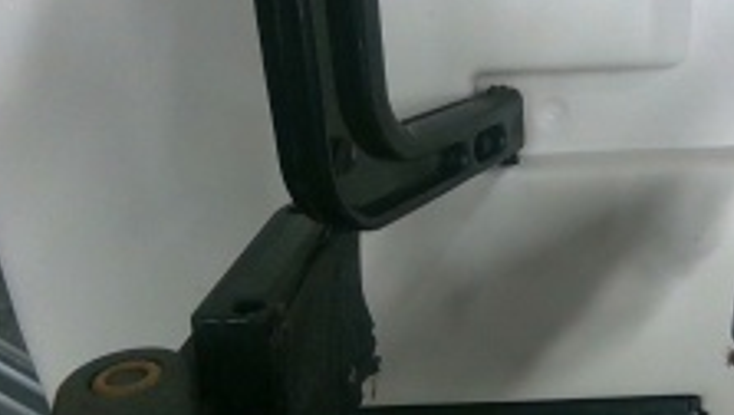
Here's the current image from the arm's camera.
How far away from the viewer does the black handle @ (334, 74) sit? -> Looks like 7.8 cm.
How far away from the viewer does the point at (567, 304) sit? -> Looks like 12.4 cm.
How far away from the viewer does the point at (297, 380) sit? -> Looks like 7.6 cm.
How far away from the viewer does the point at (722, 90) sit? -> Looks like 11.0 cm.
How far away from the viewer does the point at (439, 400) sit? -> Looks like 13.4 cm.
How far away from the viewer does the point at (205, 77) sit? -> Looks like 11.9 cm.
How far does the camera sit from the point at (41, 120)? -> Looks like 12.6 cm.
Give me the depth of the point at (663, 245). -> I'd estimate 11.8 cm.
